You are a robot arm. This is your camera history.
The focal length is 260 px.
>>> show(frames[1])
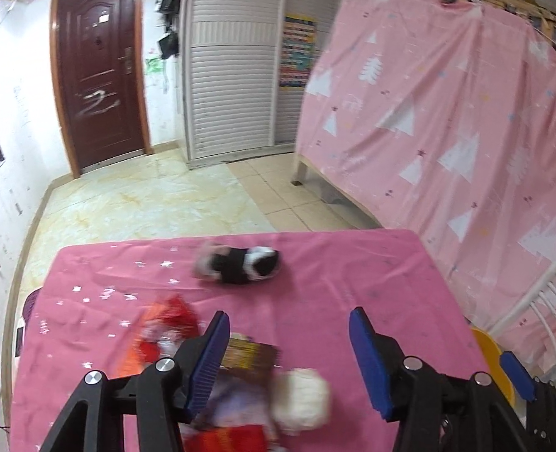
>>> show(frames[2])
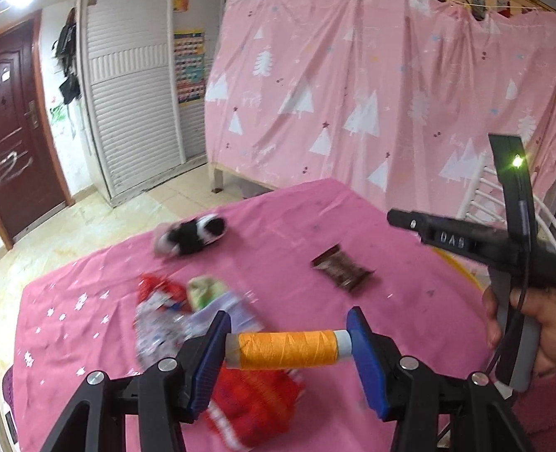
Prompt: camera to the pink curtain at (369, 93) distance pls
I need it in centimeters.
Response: 101.6

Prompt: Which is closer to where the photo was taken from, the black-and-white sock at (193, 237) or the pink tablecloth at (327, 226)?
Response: black-and-white sock

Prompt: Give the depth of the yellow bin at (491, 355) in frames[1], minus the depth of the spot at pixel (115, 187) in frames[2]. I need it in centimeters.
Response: -144.3

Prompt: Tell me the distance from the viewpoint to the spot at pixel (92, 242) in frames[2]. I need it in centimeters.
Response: 147.5

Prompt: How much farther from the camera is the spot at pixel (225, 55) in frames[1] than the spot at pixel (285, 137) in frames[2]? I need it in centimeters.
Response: 23.4

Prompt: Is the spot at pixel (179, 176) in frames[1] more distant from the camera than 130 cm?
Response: Yes.

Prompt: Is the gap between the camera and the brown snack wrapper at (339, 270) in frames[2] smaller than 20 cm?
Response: No.

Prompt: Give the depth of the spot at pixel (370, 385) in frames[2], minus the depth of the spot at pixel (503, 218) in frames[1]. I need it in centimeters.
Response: -65.2

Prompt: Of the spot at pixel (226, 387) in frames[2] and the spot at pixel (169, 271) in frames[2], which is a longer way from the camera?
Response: spot at pixel (169, 271) in frames[2]

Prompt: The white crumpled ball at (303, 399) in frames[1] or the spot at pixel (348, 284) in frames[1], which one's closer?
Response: white crumpled ball at (303, 399) in frames[1]

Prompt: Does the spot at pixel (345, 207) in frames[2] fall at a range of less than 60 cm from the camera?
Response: Yes.

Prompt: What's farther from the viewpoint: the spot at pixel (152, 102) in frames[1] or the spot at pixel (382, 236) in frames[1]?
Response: spot at pixel (152, 102) in frames[1]

